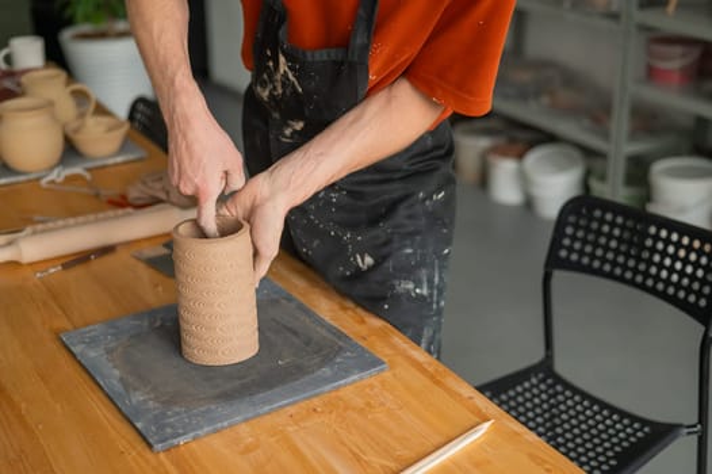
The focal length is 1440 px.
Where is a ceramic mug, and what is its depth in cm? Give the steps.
Position in the image: (57, 92)
Opposite edges: (25, 73), (92, 113)
Apparent size = sqrt((92 - 25)^2 + (113 - 73)^2) = 78 px
Physical size: about 11.5 cm
Distance = focal length * physical size / apparent size = 1440 * 11.5 / 78 = 212.3 cm
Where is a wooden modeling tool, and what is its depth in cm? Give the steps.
Position in the image: (76, 260)
Opposite edges: (35, 275), (115, 247)
Apparent size = sqrt((115 - 35)^2 + (275 - 247)^2) = 85 px
Physical size: about 10.2 cm
Distance = focal length * physical size / apparent size = 1440 * 10.2 / 85 = 172.8 cm
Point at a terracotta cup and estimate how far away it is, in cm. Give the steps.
Position in the image: (215, 293)
Opposite edges: (218, 217), (221, 364)
Apparent size = sqrt((221 - 218)^2 + (364 - 217)^2) = 147 px
Physical size: about 15.3 cm
Distance = focal length * physical size / apparent size = 1440 * 15.3 / 147 = 149.9 cm
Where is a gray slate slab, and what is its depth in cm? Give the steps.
Position in the image: (226, 388)
Opposite edges: (94, 377), (378, 358)
Apparent size = sqrt((378 - 94)^2 + (377 - 358)^2) = 285 px
Physical size: about 29.8 cm
Distance = focal length * physical size / apparent size = 1440 * 29.8 / 285 = 150.6 cm
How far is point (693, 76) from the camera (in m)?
2.88
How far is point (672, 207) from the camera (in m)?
2.83
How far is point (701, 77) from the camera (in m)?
2.90
